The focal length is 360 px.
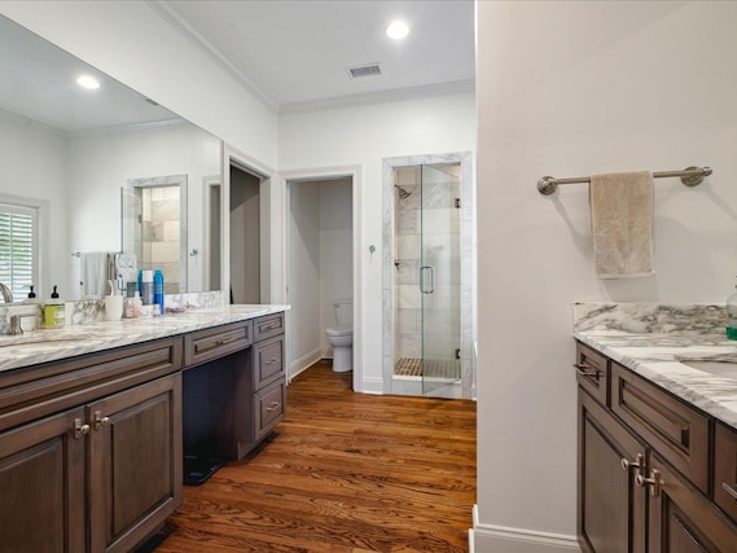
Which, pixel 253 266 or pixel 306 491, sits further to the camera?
pixel 253 266

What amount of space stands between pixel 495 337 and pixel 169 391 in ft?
4.51

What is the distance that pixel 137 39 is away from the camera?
1983 millimetres

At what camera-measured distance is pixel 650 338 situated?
1.22 m

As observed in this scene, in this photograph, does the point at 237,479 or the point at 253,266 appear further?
the point at 253,266

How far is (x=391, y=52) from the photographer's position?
2738 millimetres

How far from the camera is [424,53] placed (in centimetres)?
277

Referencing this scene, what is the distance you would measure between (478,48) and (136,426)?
200 cm

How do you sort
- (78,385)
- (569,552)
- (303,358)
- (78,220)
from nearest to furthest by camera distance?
(78,385) → (569,552) → (78,220) → (303,358)

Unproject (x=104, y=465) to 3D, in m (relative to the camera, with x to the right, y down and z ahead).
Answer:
(-0.90, 0.64, 1.18)

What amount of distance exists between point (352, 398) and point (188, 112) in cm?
263

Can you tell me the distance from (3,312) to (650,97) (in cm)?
260

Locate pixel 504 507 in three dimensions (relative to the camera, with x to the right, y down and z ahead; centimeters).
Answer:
(54, 92, 145)

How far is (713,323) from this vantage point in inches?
52.3

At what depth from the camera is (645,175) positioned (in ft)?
4.28

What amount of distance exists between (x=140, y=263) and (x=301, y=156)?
1.99 m

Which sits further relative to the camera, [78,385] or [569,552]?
[569,552]

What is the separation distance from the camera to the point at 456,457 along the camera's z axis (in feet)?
7.30

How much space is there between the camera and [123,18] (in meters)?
1.89

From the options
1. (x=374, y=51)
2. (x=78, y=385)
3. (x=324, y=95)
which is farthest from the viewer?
(x=324, y=95)

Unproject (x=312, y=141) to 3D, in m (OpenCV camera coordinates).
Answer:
(-0.55, -1.33, 3.52)

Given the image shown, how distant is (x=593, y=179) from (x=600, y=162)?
131 millimetres

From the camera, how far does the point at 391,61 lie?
9.37 feet
